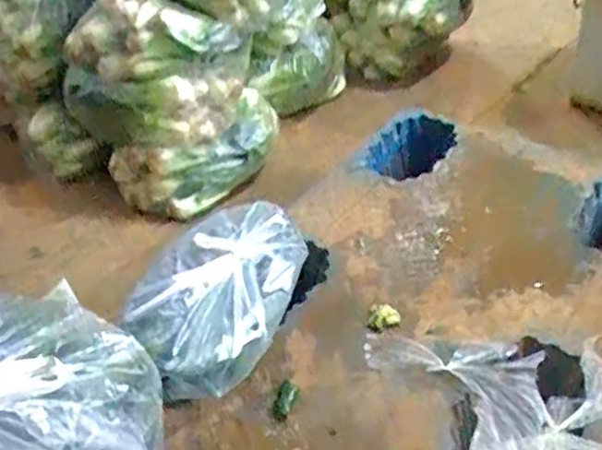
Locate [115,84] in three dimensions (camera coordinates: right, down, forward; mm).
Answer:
(-385, -293, 1343)

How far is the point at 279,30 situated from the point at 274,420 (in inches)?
42.47

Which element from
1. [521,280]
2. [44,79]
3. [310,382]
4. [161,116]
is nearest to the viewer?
[310,382]

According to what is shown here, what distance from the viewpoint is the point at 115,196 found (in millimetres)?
1383

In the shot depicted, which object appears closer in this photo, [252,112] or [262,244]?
[262,244]

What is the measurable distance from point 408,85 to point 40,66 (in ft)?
3.12

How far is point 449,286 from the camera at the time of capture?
3.219 feet

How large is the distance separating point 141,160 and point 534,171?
770mm

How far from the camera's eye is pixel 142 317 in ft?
2.69

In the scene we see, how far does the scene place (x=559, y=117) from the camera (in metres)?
1.65

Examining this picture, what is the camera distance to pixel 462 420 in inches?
31.00

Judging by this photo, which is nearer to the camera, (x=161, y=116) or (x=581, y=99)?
(x=161, y=116)

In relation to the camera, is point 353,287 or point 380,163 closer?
point 353,287

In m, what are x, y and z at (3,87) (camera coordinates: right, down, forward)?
(-0.754, -0.350, 1.636)

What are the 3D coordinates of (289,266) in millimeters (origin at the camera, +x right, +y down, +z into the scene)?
(-16, 58, 912)

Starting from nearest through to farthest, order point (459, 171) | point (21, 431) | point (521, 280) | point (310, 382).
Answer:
point (21, 431), point (310, 382), point (521, 280), point (459, 171)

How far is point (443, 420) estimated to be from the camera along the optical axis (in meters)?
0.79

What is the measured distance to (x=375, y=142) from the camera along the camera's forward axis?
4.349 ft

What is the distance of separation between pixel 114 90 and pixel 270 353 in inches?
29.24

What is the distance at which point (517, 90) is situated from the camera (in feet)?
5.61

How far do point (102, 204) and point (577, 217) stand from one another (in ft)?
3.10

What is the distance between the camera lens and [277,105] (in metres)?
1.62

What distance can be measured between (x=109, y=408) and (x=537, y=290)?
0.64m
